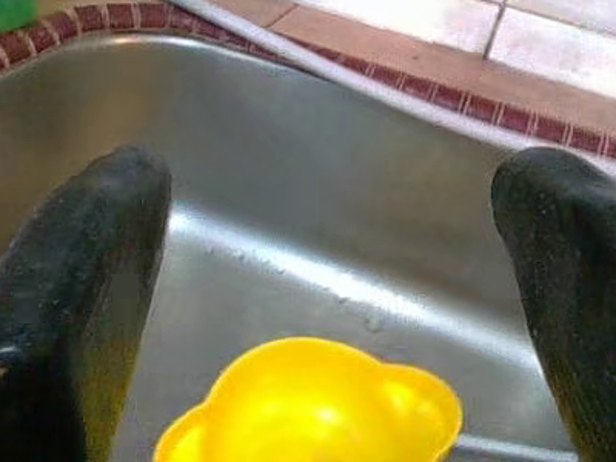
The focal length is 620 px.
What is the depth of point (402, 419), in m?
0.308
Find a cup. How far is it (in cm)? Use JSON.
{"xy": [308, 445], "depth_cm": 31.2}
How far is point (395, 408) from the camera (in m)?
0.312
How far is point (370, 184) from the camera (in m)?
0.374
